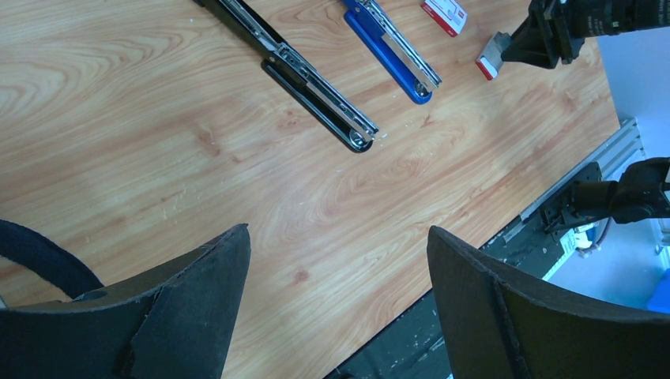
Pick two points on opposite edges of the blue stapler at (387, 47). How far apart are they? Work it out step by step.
True size ≈ 3.9 cm
Edges: (377, 57), (403, 35)
Apparent size = √((403 - 377)² + (57 - 35)²) = 34 px
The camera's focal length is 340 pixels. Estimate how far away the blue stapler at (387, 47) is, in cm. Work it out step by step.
Depth = focal length × true size / apparent size = 340 × 3.9 / 34 = 39.0 cm
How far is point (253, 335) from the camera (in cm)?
34.6
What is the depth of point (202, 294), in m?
0.10
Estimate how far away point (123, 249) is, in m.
0.29
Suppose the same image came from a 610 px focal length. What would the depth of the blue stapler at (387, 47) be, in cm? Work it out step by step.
Depth = focal length × true size / apparent size = 610 × 3.9 / 34 = 70.0 cm
